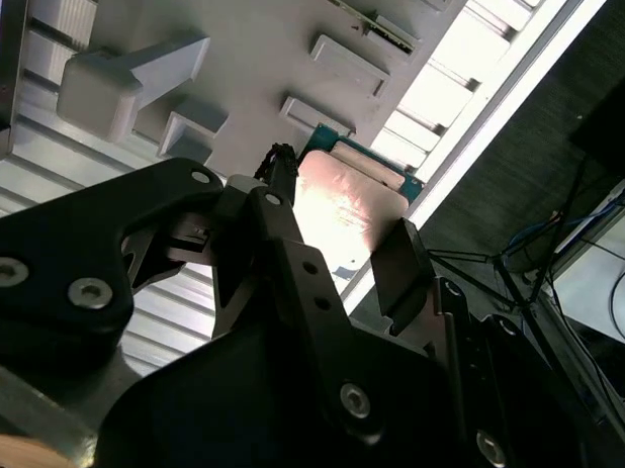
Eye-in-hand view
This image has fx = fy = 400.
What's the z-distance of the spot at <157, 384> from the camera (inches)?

The spot at <157, 384> has a depth from the camera of 2.4 inches.

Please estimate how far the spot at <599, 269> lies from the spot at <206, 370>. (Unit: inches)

Measured in 3D, the distance from the spot at <599, 269> to the spot at <206, 370> is 57.9 inches.

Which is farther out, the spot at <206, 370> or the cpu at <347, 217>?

Looking at the spot at <206, 370> and the cpu at <347, 217>, the one further back is the cpu at <347, 217>.

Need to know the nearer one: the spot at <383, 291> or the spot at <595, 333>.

Checking the spot at <383, 291> against the spot at <595, 333>, the one with less depth is the spot at <383, 291>.

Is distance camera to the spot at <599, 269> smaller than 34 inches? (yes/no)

No

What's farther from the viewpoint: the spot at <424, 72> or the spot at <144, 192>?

From the camera's viewpoint, the farther of the spot at <424, 72> and the spot at <144, 192> is the spot at <424, 72>.

